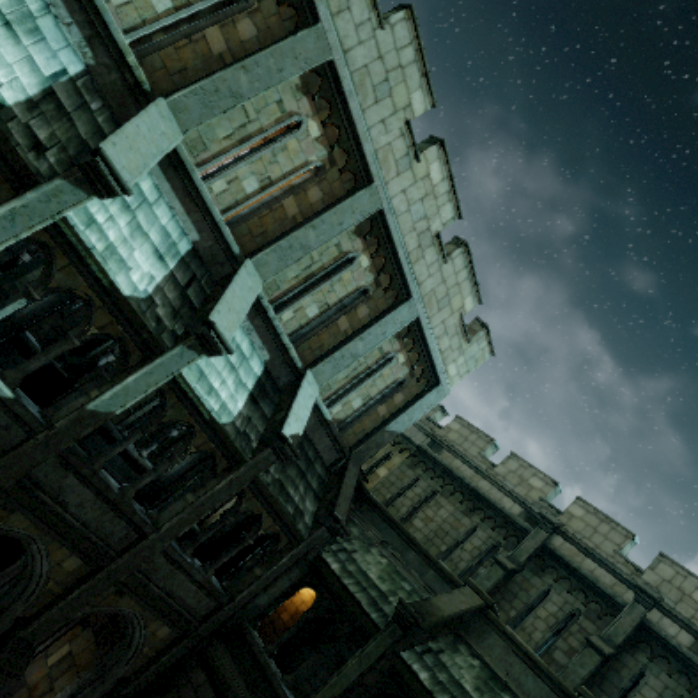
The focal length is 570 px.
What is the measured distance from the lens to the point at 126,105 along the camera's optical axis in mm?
10255

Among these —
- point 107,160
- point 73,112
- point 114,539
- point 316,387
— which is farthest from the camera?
point 316,387

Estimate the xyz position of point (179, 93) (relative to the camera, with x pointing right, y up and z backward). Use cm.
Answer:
(-284, 434, -1042)

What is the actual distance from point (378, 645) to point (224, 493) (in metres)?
4.69

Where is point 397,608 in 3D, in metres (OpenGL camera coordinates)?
(1.09, -5.71, -11.95)

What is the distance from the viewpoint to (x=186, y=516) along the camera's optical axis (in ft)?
39.4

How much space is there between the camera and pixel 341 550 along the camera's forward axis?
1468cm

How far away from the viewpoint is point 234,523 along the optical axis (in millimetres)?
20846

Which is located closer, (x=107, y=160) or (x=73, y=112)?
(x=107, y=160)

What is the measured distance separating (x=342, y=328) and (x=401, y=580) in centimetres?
658

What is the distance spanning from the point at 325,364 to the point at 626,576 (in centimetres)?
1049

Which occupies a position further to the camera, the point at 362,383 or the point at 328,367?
the point at 362,383

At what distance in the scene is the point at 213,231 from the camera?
38.4 ft

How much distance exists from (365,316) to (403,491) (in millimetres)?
8932

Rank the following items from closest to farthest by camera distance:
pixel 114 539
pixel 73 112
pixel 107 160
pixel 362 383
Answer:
pixel 107 160 < pixel 73 112 < pixel 114 539 < pixel 362 383

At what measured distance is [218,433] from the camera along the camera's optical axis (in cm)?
1183

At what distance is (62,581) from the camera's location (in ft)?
37.2

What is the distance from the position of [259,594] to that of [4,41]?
1185cm

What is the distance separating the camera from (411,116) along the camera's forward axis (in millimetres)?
13003

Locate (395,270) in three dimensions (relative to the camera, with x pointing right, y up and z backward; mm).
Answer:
(1248, 1936, -14471)

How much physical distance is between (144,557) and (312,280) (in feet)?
22.8

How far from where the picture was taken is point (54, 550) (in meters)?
11.0

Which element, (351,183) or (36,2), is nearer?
(36,2)
